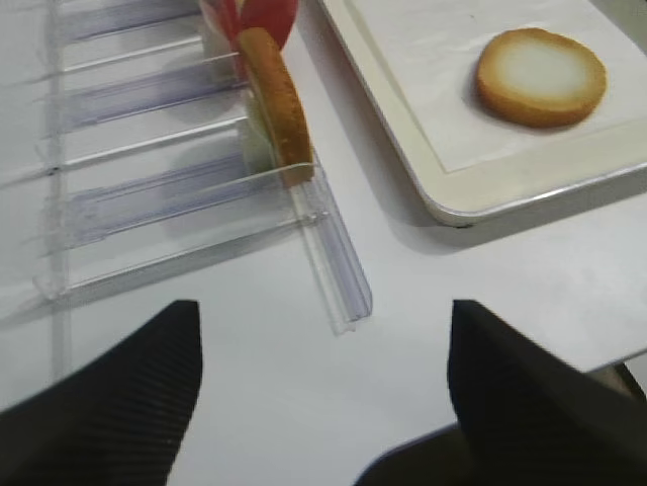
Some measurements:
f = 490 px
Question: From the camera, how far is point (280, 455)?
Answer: 25.3 centimeters

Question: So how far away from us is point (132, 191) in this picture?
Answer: 35.2 centimeters

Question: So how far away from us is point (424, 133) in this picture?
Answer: 36.9 centimeters

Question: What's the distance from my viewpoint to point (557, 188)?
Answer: 33.5 centimeters

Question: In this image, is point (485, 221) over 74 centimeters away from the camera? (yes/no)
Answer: no

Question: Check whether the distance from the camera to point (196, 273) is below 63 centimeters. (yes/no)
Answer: yes

